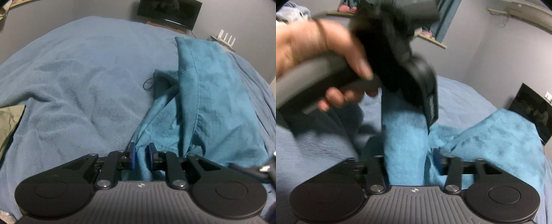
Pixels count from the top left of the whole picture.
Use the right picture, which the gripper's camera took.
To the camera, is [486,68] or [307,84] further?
[486,68]

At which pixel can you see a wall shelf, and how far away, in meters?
[431, 39], 1.697 meters

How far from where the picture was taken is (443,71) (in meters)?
2.183

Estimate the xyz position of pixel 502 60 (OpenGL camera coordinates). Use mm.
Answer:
(1560, 1061, -1720)

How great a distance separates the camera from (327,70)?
0.308 ft

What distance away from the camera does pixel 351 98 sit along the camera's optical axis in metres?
0.123

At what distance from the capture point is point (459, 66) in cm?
224.5

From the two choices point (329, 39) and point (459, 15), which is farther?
point (459, 15)

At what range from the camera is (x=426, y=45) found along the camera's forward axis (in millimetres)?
1745

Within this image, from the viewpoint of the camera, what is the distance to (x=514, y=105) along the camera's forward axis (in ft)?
4.841

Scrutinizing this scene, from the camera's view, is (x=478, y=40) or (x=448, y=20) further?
(x=478, y=40)

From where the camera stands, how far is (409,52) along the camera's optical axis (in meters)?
0.102

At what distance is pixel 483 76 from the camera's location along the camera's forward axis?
6.786 ft

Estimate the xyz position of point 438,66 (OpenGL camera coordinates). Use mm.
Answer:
(409, 936, -2079)

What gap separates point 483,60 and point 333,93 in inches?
103.77

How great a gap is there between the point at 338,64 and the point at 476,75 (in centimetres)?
258.1

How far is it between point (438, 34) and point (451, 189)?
2.192m

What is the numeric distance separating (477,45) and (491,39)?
343mm
